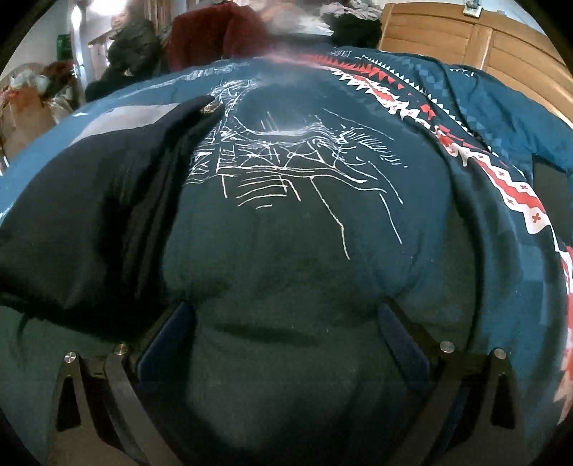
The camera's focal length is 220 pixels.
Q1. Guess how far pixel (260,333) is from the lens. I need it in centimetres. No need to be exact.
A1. From the lens, pixel (260,333) is about 9 cm away.

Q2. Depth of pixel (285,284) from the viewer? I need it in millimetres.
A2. Pixel (285,284) is at a depth of 106 mm.

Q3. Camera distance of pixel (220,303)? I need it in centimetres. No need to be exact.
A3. The range from the camera to pixel (220,303) is 10 cm.

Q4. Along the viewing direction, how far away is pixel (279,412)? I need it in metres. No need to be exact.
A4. In camera coordinates, pixel (279,412) has a depth of 0.07 m.

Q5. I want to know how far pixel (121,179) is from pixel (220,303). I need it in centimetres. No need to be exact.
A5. Pixel (121,179) and pixel (220,303) are 12 cm apart.

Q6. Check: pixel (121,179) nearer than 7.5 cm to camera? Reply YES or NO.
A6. NO

